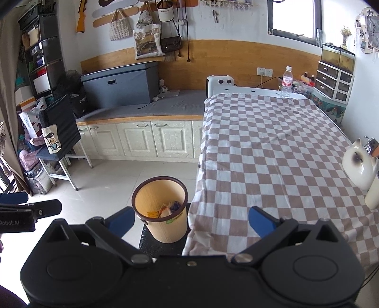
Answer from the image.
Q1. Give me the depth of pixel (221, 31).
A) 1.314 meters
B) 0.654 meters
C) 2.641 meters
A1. A

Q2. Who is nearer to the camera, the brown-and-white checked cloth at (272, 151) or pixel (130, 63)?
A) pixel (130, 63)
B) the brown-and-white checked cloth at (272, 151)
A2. B

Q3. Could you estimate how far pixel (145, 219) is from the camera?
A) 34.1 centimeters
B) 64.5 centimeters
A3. B

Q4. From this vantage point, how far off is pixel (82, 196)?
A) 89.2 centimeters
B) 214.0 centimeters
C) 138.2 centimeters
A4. C

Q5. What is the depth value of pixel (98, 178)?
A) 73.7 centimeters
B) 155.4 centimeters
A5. B

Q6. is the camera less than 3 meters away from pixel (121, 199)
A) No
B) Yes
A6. B

